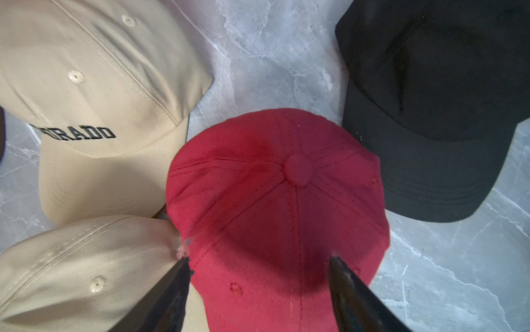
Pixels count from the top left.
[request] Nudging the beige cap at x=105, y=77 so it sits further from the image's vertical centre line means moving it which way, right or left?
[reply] Left.
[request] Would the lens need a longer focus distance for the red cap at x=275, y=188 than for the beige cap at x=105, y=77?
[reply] No.
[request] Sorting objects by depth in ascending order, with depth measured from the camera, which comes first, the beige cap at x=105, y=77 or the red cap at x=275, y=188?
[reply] The red cap.
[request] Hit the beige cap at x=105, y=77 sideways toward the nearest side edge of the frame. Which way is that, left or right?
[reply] Left.
